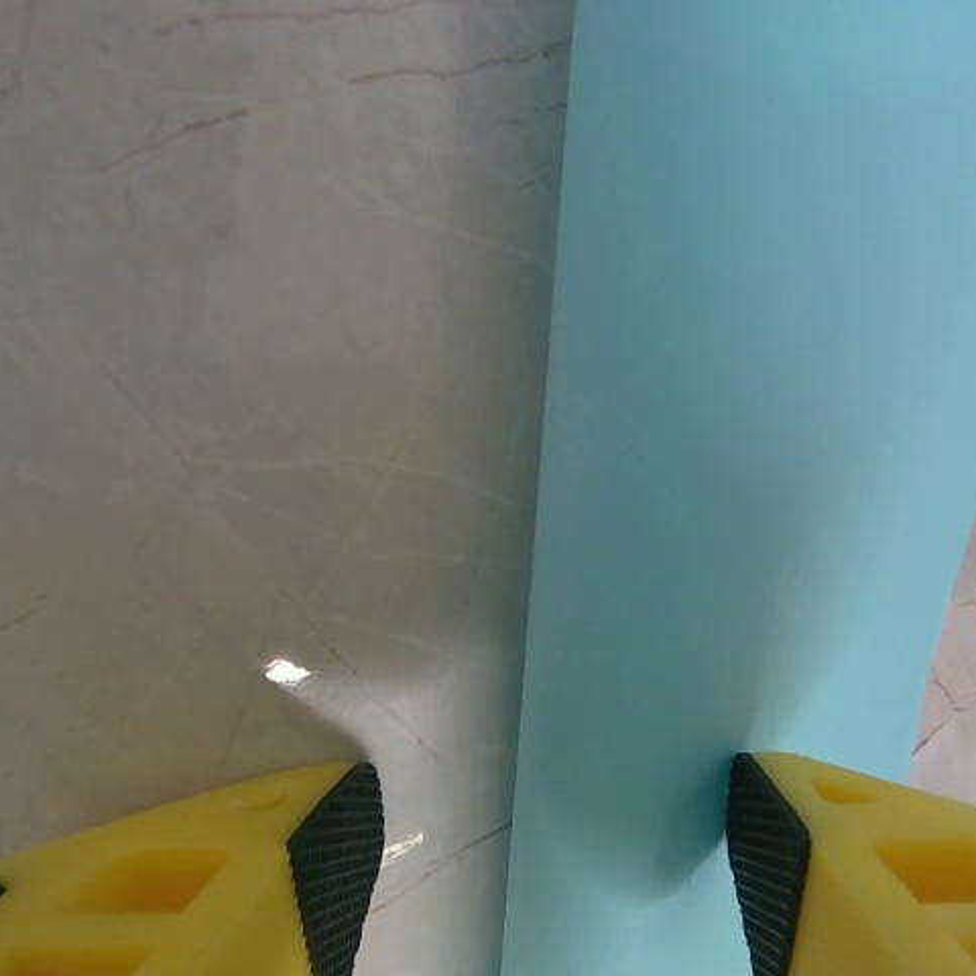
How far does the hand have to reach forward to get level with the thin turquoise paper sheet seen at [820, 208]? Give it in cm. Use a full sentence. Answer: The along-axis distance from the fingertips to the thin turquoise paper sheet works out to 3.0 centimeters.
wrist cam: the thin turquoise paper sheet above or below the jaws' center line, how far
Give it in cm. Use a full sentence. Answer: To bring the jaws onto the thin turquoise paper sheet vertically in the wrist view, the gripper should travel 6.1 centimeters up.
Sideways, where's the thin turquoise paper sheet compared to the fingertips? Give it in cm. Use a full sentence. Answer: Seen from the wrist camera, the thin turquoise paper sheet is offset from the fingertips by 3.2 centimeters right.
